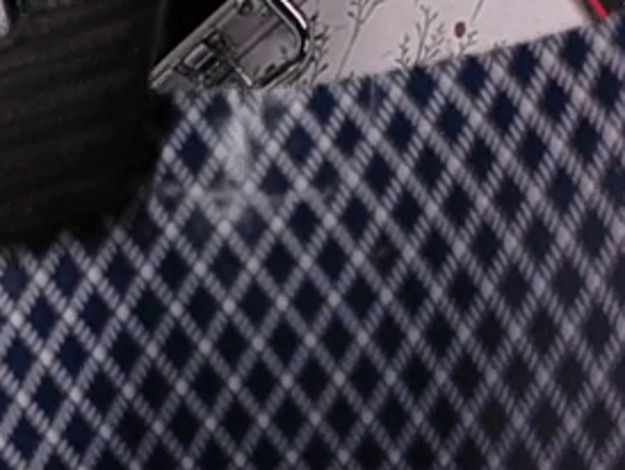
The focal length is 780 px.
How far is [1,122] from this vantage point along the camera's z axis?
0.167 ft

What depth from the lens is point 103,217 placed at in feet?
0.175

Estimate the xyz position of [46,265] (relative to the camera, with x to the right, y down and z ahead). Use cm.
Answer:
(-1.9, 0.2, 5.3)

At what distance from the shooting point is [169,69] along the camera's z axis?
0.380m

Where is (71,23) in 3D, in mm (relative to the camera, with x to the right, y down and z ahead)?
(-16, -15, 51)

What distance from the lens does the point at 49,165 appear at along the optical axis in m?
0.053

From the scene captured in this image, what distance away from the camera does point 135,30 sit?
5.2 centimetres

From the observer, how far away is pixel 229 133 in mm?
52

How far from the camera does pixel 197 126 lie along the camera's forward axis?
0.052 meters

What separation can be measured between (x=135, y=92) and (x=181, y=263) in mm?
13

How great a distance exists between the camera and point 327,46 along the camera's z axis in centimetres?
36.9

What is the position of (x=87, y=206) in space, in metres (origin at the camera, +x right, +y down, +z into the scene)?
(-0.016, -0.002, 0.054)

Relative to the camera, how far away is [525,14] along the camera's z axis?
0.318 m
